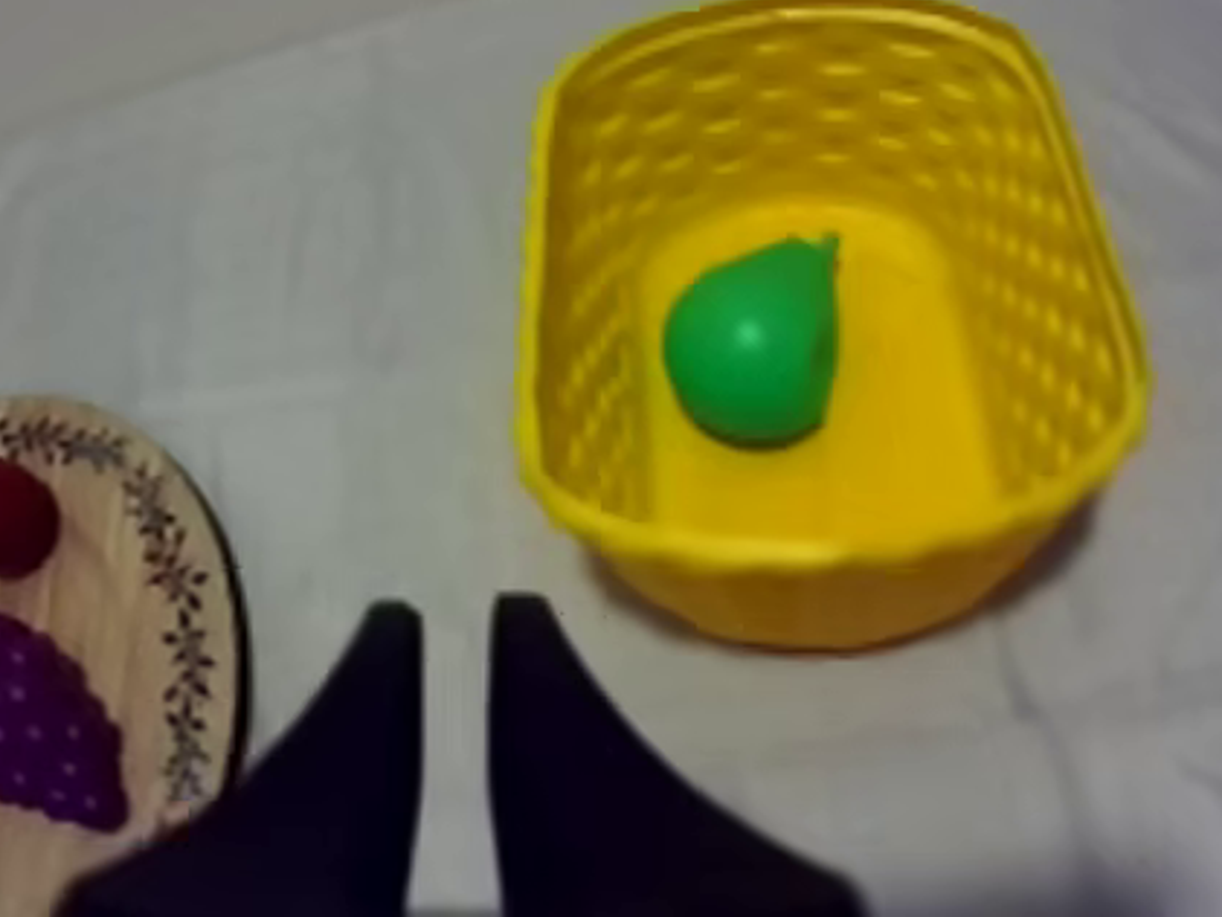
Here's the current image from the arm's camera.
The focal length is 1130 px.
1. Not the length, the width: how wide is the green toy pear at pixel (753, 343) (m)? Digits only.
0.063
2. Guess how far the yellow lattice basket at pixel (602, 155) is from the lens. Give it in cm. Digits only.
41.8
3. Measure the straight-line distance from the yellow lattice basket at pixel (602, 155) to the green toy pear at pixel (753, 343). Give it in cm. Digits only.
9.4
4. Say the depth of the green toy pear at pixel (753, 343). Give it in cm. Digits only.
38.1
